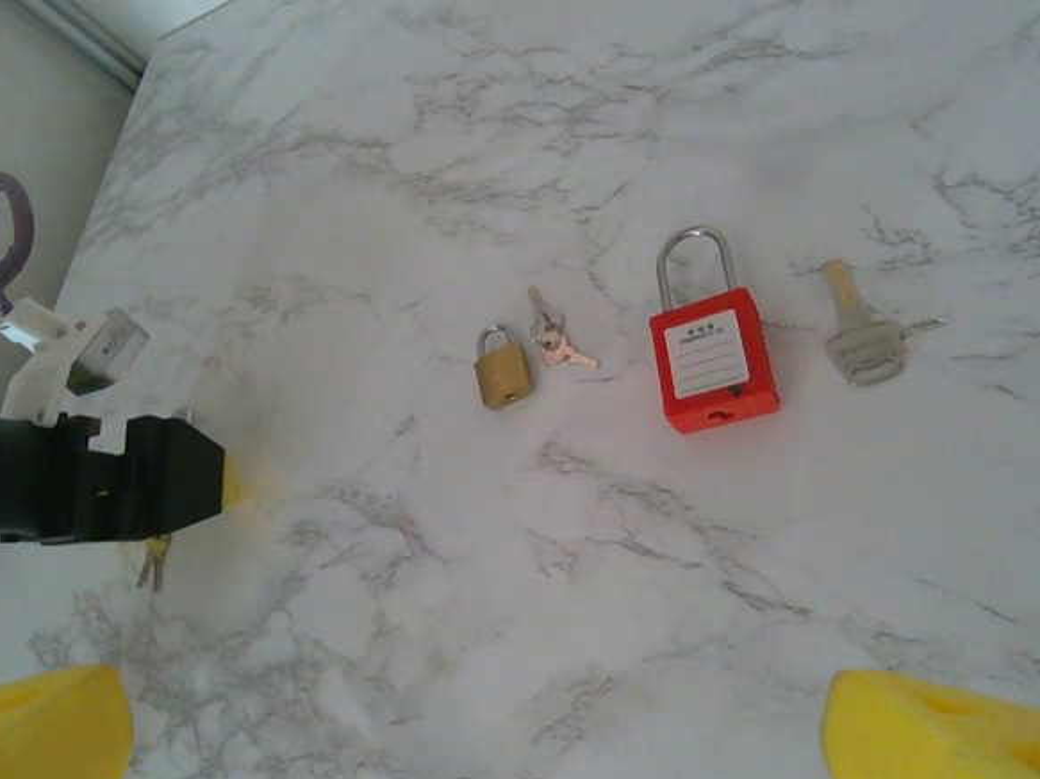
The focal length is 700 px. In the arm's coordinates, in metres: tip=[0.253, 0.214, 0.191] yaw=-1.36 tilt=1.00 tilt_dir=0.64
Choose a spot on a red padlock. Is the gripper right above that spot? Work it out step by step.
Red padlock: pixel (714, 366)
Going straight down, the gripper lands at: (770, 738)
Error right in the picture ≈ 0.006 m (measured parallel to the ground, though from here the point appears left of the landing spot)
Error up in the picture ≈ 0.125 m
Picture right, in the arm's axes = (cos(yaw), sin(yaw)) = (cos(-1.36), sin(-1.36)) = (0.209, -0.978)
Picture up, in the arm's axes = (-sin(yaw), cos(yaw)) = (0.978, 0.209)
Move = error right × picture right + error up × picture up = 0.006 × (0.209, -0.978) + 0.125 × (0.978, 0.209) = (0.124, 0.020) m
New position = tip + move = (0.253, 0.214) + (0.124, 0.020) = (0.377, 0.234) m
Distance to move = √(0.124² + 0.020²) = 0.126 m
Lined up (within 0.02 m)? 0.126 ≥ 0.02, so no
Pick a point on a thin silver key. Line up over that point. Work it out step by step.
Thin silver key: pixel (866, 348)
Going straight down, the gripper lands at: (770, 738)
Error right in the picture ≈ 0.056 m
Error up in the picture ≈ 0.127 m
Picture right, in the arm's axes = (cos(yaw), sin(yaw)) = (cos(-1.36), sin(-1.36)) = (0.209, -0.978)
Picture up, in the arm's axes = (-sin(yaw), cos(yaw)) = (0.978, 0.209)
Move = error right × picture right + error up × picture up = 0.056 × (0.209, -0.978) + 0.127 × (0.978, 0.209) = (0.136, -0.028) m
New position = tip + move = (0.253, 0.214) + (0.136, -0.028) = (0.389, 0.186) m
Distance to move = √(0.136² + (-0.028)²) = 0.139 m
Already lined up (within 0.02 m)? 0.139 ≥ 0.02, so no
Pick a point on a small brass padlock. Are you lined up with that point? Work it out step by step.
Small brass padlock: pixel (500, 369)
Going straight down, the gripper lands at: (770, 738)
Error right in the picture ≈ -0.089 m
Error up in the picture ≈ 0.158 m
Picture right, in the arm's axes = (cos(yaw), sin(yaw)) = (cos(-1.36), sin(-1.36)) = (0.209, -0.978)
Picture up, in the arm's axes = (-sin(yaw), cos(yaw)) = (0.978, 0.209)
Move = error right × picture right + error up × picture up = -0.089 × (0.209, -0.978) + 0.158 × (0.978, 0.209) = (0.136, 0.120) m
New position = tip + move = (0.253, 0.214) + (0.136, 0.120) = (0.389, 0.334) m
Distance to move = √(0.136² + 0.120²) = 0.181 m
Lined up (within 0.02 m)? 0.181 ≥ 0.02, so no
